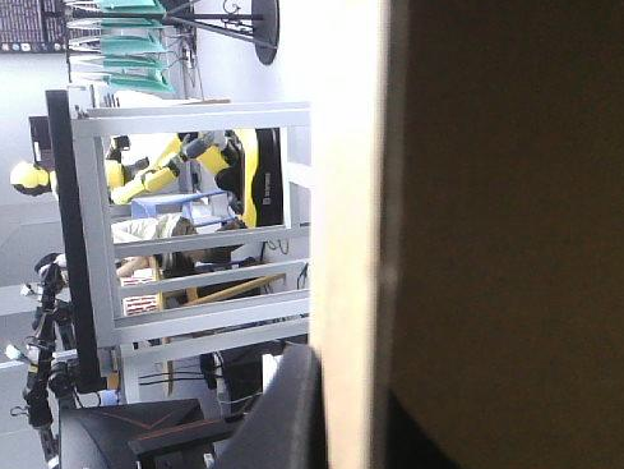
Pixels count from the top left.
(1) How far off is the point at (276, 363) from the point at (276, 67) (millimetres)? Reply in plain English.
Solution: The Euclidean distance from the point at (276, 67) to the point at (276, 363) measures 2053 mm.
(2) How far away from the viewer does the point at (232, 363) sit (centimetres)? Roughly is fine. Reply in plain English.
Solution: The point at (232, 363) is at a depth of 220 cm.
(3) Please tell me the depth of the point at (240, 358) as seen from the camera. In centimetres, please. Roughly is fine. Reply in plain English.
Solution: From the lens, the point at (240, 358) is about 219 cm away.
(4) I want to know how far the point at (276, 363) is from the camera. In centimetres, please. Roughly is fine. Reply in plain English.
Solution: The depth of the point at (276, 363) is 179 cm.
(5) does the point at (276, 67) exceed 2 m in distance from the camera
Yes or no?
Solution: yes
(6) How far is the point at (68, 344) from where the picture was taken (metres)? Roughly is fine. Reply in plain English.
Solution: Seen from the camera, the point at (68, 344) lies at a depth of 2.03 m.
